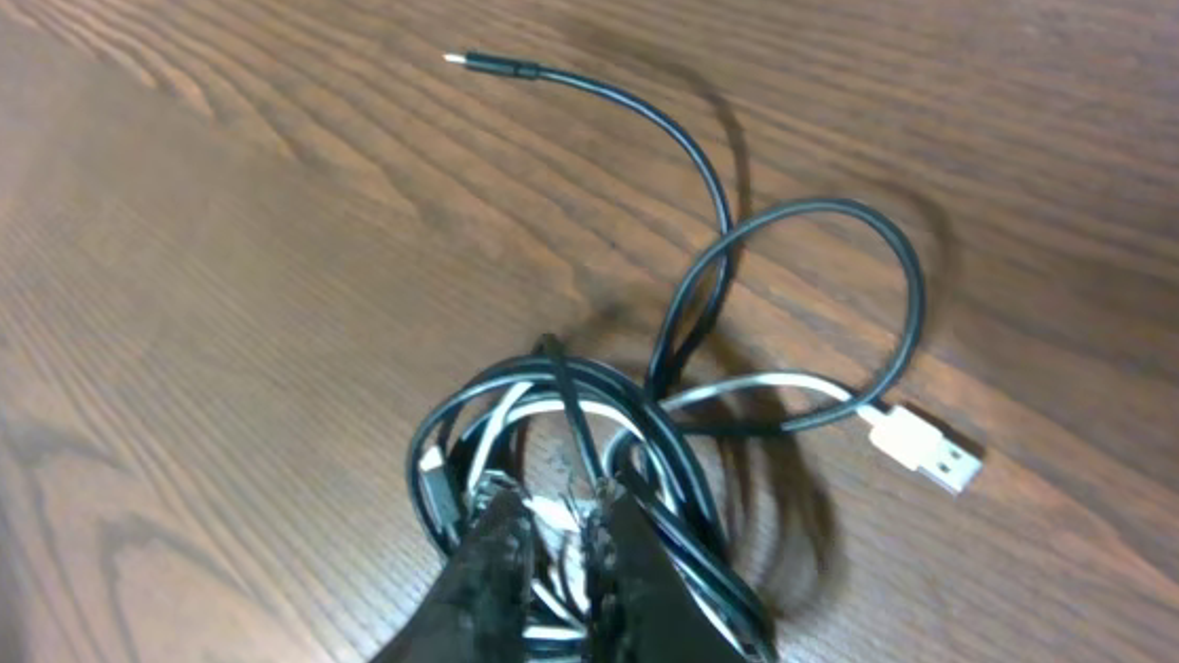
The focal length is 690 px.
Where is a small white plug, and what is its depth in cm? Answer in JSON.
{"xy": [907, 436], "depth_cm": 20.5}
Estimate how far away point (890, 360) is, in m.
0.211
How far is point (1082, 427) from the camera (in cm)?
18.8
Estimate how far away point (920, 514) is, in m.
0.200
